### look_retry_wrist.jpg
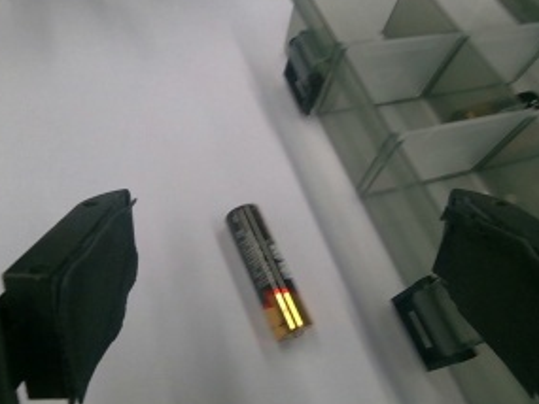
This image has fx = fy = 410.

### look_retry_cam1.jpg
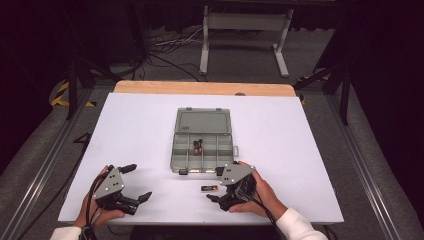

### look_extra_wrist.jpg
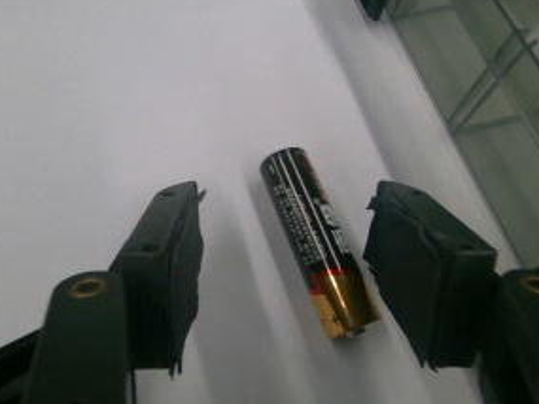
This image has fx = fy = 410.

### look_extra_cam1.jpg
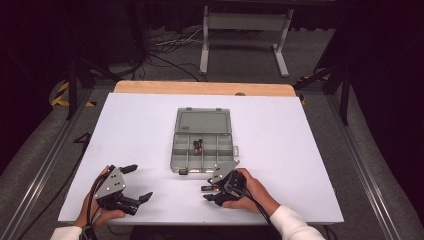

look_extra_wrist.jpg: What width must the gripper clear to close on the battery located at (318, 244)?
Approx. 0.013 m
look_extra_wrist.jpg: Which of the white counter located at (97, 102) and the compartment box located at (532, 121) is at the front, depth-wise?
The compartment box
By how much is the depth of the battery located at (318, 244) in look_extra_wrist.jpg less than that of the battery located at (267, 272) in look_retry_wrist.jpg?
0.041 m
